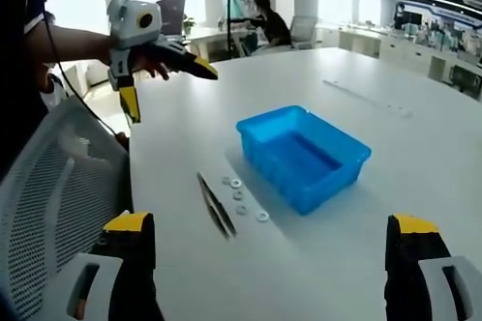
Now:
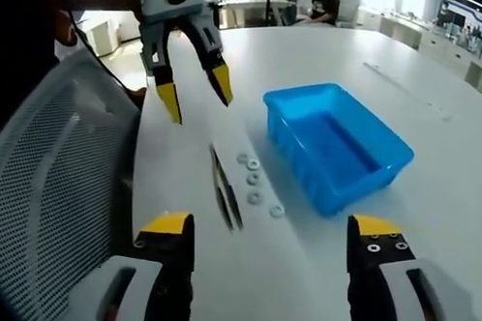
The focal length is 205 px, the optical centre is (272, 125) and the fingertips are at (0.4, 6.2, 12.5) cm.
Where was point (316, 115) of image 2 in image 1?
[285, 134]
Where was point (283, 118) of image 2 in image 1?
[255, 141]
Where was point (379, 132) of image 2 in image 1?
[339, 139]
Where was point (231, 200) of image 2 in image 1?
[223, 215]
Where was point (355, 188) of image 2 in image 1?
[324, 186]
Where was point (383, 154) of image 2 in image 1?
[345, 156]
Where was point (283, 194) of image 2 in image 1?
[265, 203]
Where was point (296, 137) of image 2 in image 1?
[269, 155]
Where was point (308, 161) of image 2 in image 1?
[282, 173]
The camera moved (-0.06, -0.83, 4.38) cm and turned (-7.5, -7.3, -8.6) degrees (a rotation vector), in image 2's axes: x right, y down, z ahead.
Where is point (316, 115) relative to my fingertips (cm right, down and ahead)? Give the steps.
Same point in image 1: (285, 134)
Lens distortion: small
With the camera's turn undone = (285, 134) rotated by (7.5, 7.3, 8.6) degrees = (312, 111)
Shift in x = 312 − 316 = -4 px, too small to triangulate
Estimated depth ≈ 31.2 cm
Right of the camera = (x − centre x) × depth ÷ focal length = (316 − 272) × 31.2 ÷ 205 = 6.7 cm
Down from the camera = (y − centre y) × depth ÷ focal length = (115 − 125) × 31.2 ÷ 205 = -1.5 cm
From the fingertips = (right, down, depth) − fingertips = (6.7, -1.5, 31.2) − (0.4, 6.2, 12.5) = (6.3, -7.7, 18.7) cm
Between the fingers? no
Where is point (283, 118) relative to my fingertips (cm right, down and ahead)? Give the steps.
Same point in image 1: (255, 141)
Lens distortion: small
With the camera's turn undone = (255, 141) rotated by (7.5, 7.3, 8.6) degrees = (281, 113)
Shift in y = 113 − 118 = -5 px, too small to triangulate
Estimated depth ≈ 22.7 cm
Right of the camera = (x − centre x) × depth ÷ focal length = (283 − 272) × 22.7 ÷ 205 = 1.2 cm
Down from the camera = (y − centre y) × depth ÷ focal length = (118 − 125) × 22.7 ÷ 205 = -0.8 cm
From the fingertips = (right, down, depth) − fingertips = (1.2, -0.8, 22.7) − (0.4, 6.2, 12.5) = (0.8, -7.0, 10.2) cm
Between the fingers? no
